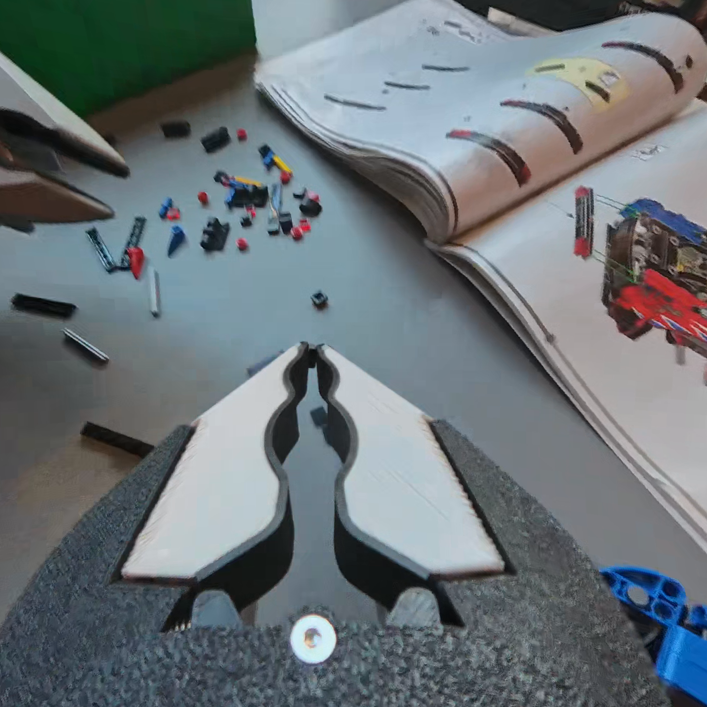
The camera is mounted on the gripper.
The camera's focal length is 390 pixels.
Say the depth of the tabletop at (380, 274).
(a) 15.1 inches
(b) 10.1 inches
(b) 10.1 inches
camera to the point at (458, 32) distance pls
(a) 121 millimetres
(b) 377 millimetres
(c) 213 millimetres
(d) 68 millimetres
(b) 377 millimetres
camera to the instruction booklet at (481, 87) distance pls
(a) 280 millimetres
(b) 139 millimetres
(a) 280 millimetres
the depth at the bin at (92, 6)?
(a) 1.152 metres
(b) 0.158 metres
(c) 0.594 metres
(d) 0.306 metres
(d) 0.306 metres
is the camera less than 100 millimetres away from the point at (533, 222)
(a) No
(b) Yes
(a) No
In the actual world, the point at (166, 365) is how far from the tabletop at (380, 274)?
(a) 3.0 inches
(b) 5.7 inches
(b) 5.7 inches
